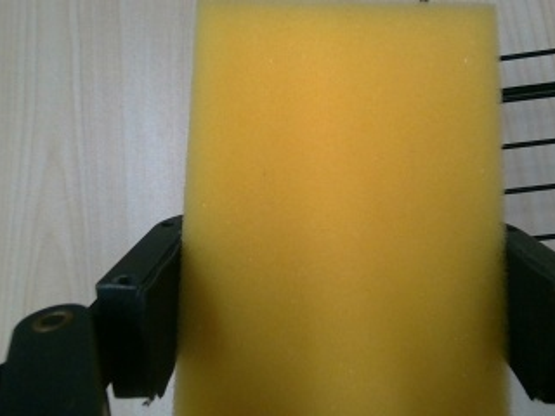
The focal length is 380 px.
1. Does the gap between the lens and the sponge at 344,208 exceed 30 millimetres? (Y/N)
Y.
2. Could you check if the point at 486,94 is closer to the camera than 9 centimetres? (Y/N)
Y.
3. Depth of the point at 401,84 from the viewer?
Close to 6.8 centimetres.
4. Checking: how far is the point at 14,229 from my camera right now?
18.6 centimetres or so.
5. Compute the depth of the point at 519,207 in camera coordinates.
The camera is 16.2 centimetres from the point at 519,207.
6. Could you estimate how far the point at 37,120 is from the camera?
It's about 19.6 centimetres away.
